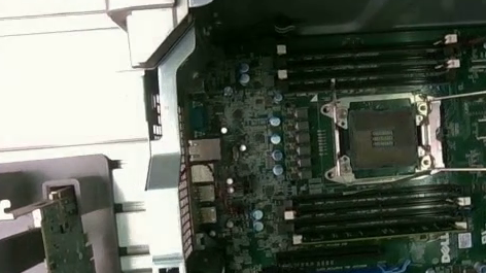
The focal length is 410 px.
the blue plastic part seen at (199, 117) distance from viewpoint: 0.339 m
